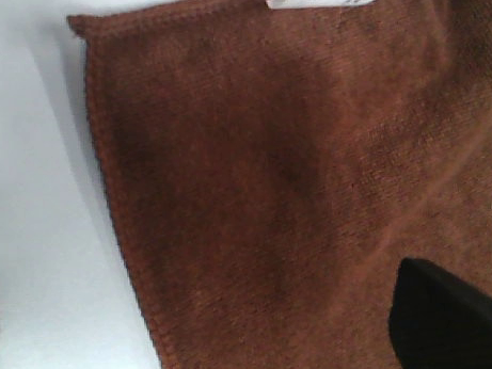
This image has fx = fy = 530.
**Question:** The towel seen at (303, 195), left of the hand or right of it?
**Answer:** right

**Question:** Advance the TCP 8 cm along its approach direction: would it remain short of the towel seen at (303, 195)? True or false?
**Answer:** false

